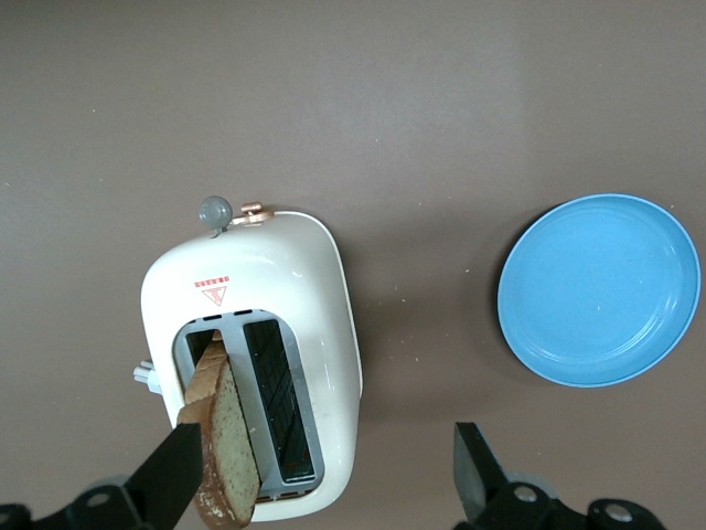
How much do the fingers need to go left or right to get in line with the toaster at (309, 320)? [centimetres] 2.2 left
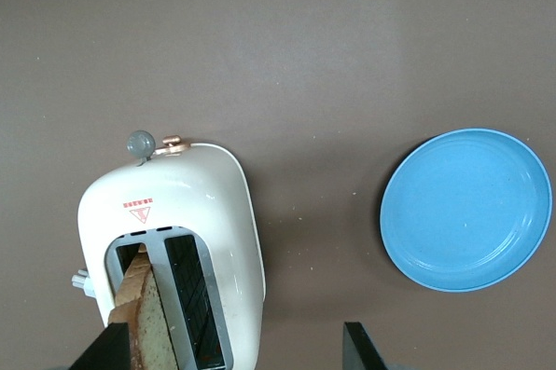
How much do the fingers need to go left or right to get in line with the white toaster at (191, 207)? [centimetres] 4.4 left
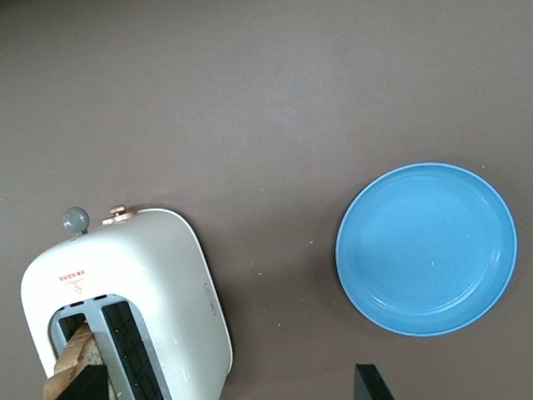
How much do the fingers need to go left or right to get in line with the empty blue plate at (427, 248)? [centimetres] 20.4 right
